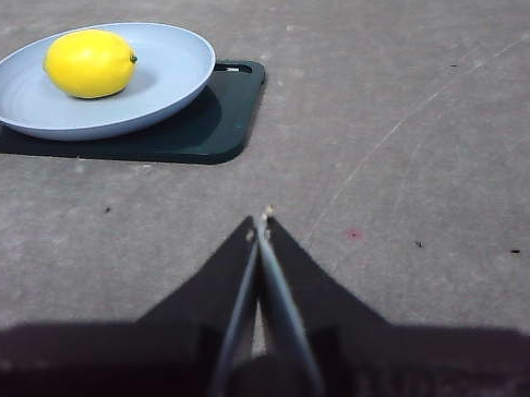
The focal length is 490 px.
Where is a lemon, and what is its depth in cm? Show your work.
Position in the image: (89, 63)
Edge pixels: (44, 64), (134, 64)
Size in the image = 134 - 44 = 90 px
Actual size ≈ 7.2 cm
Depth = focal length × actual size / size in the image = 490 × 7.2 / 90 = 39.2 cm
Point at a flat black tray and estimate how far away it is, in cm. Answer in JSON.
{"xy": [218, 119], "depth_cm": 40.4}
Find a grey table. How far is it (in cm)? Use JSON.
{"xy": [425, 112], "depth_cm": 40.8}
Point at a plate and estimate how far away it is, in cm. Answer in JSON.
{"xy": [164, 82], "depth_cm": 45.1}
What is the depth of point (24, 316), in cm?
25.7
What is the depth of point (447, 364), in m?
0.053
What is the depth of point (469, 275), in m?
0.269
